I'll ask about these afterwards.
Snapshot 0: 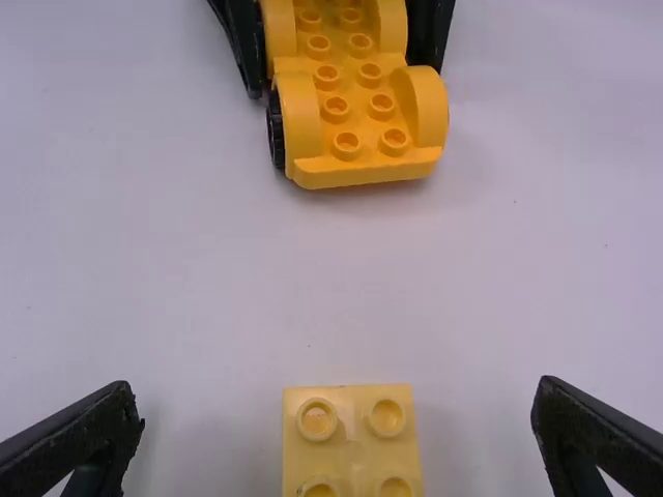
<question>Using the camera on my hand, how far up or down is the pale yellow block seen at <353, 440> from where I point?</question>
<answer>Down: 0.7 cm</answer>
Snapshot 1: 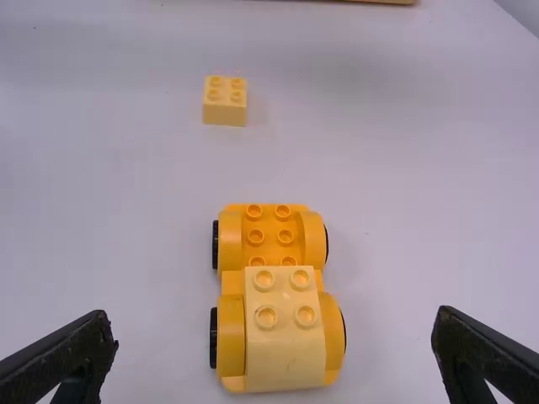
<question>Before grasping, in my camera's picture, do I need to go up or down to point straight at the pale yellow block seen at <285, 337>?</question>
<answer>Down</answer>
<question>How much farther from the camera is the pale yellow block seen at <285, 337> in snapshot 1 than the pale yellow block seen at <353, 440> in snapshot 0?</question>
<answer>3.9 cm</answer>
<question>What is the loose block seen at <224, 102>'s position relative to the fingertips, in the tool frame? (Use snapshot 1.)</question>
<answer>Left: 3.5 cm, up: 3.6 cm and forward: 18.0 cm</answer>
